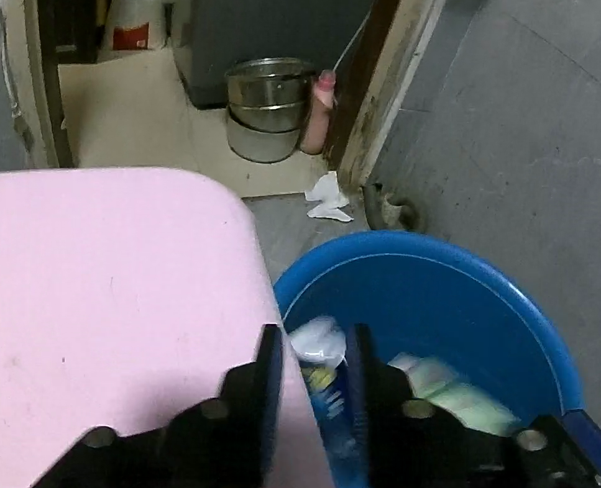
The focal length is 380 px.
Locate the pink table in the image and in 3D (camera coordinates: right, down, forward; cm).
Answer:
[30,287], at (-11.6, 1.9, 13.4)

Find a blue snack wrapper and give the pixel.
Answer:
[329, 380]

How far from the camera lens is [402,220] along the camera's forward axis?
901 millimetres

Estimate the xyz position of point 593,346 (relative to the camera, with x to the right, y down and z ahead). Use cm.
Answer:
(47.4, 17.0, 46.8)

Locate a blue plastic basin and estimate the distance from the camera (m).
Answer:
[465, 293], 0.317 m

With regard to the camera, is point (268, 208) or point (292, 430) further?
point (268, 208)

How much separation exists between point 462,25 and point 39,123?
0.82 metres

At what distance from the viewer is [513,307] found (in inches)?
11.60

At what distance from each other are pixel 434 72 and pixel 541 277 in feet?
1.53

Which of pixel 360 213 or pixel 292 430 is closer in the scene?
pixel 292 430

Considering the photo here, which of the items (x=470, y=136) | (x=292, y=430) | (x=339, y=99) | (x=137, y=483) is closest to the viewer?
(x=137, y=483)

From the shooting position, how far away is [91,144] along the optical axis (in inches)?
35.01

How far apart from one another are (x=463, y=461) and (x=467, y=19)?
0.80 m

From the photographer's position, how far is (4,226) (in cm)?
14.7

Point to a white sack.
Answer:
[139, 13]

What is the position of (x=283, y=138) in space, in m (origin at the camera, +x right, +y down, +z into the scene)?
(-0.044, -0.259, 0.915)

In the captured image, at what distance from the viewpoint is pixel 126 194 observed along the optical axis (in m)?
0.18

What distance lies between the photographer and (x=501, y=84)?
0.59 m

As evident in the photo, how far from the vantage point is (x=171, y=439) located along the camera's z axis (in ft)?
0.23

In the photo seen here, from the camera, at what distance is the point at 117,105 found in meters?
1.01

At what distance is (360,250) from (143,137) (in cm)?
85.1
